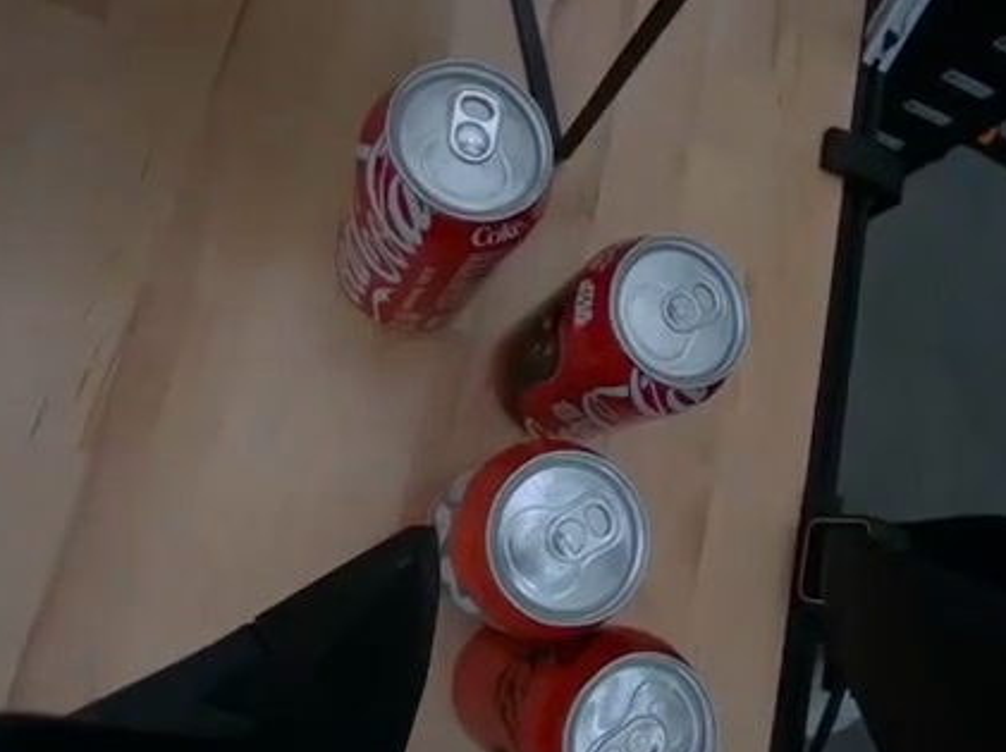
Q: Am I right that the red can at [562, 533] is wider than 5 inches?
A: no
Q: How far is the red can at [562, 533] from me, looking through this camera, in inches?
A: approx. 9.4 inches
